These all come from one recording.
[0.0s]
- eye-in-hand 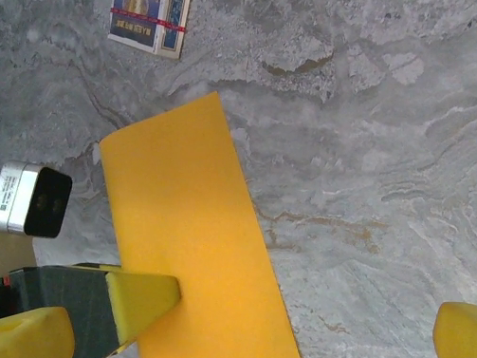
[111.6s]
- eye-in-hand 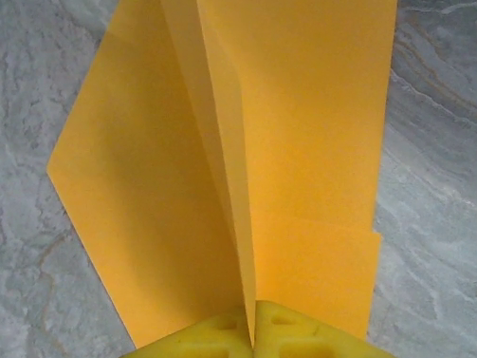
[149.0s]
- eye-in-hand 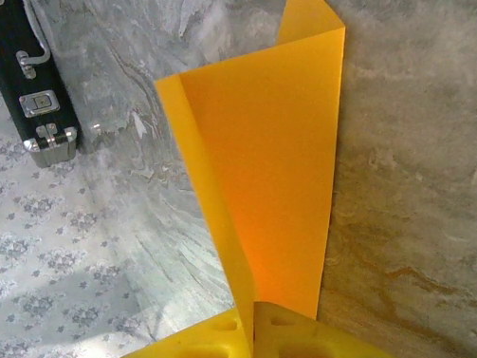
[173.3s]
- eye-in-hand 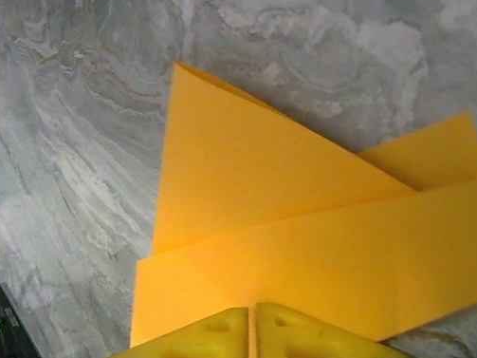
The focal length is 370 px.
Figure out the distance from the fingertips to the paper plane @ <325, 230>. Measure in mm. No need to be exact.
35 mm
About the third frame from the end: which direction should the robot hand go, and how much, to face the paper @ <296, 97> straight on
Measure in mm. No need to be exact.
right by 14 mm, up by 47 mm
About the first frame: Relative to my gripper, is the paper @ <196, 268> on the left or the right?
left
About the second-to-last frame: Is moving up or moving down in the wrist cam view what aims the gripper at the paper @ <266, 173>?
up
